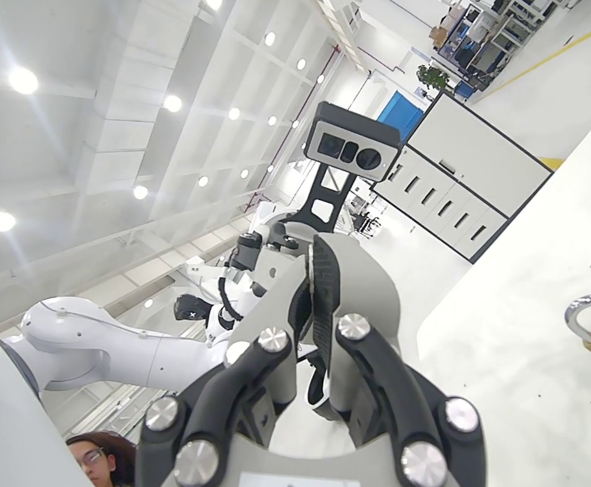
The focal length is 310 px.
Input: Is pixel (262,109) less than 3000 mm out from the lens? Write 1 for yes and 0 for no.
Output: 0
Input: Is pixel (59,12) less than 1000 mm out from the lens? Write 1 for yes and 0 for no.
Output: 0
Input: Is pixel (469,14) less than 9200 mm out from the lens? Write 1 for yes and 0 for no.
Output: 1
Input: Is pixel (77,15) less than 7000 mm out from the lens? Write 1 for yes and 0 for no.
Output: 1
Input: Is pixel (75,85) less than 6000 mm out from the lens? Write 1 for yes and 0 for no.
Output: 1
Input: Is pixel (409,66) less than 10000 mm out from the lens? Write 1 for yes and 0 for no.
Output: 1
